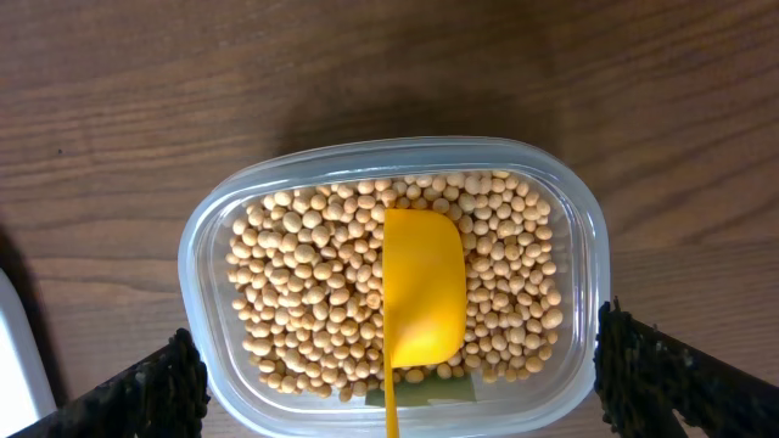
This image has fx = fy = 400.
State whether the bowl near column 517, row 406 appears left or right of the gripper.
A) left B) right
B) right
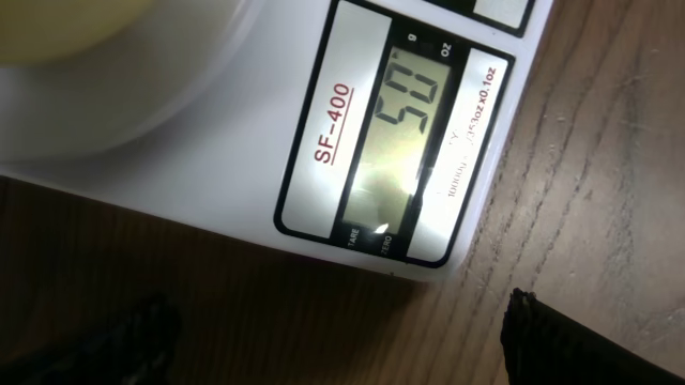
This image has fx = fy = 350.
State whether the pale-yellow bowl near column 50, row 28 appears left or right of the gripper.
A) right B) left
B) left
